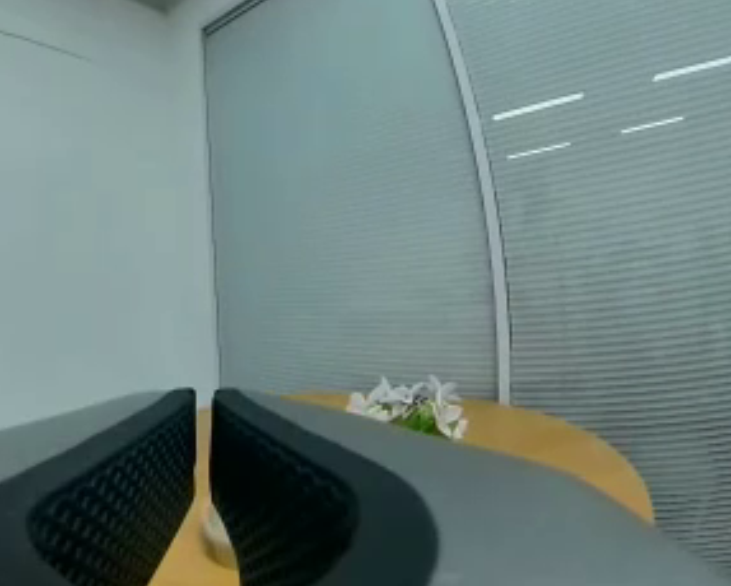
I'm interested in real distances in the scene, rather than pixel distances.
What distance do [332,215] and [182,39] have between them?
1.29 meters

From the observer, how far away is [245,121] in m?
1.47

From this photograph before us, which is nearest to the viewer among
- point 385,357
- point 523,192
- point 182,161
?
point 523,192

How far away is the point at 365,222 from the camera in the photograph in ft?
4.38

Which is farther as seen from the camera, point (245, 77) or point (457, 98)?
point (245, 77)

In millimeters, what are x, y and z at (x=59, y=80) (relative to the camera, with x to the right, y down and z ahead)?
(-1193, -832, 1043)

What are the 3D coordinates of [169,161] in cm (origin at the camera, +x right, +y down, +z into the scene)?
(-90.6, -60.5, 157.6)

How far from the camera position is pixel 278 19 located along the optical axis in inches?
53.37

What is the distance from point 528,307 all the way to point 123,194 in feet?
5.04

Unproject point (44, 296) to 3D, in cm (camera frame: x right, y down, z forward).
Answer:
(-109.2, 7.6, 105.1)

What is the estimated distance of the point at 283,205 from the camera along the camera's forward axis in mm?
1442

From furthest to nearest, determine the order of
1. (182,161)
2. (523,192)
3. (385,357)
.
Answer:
(182,161) > (385,357) > (523,192)

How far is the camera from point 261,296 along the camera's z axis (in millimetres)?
1519

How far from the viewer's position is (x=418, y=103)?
1220mm

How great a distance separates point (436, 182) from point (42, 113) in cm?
148.6

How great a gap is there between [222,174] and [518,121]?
116.6 centimetres

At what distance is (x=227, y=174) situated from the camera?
153.0cm

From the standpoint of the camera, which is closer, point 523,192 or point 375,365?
point 523,192

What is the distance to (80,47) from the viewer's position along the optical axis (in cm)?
111.0

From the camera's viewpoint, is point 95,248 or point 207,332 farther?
point 207,332

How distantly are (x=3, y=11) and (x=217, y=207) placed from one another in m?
1.29

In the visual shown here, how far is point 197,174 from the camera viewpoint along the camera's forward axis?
1563 mm

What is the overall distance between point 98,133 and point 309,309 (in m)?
1.15
